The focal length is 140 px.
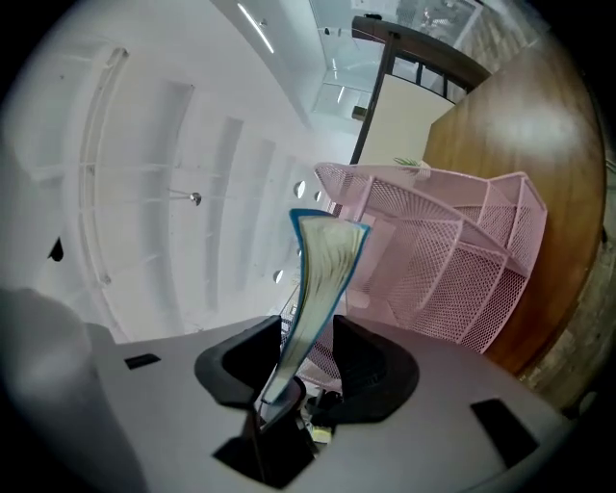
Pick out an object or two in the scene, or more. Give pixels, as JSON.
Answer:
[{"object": "notebook", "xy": [322, 279]}]

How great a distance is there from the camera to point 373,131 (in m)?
0.506
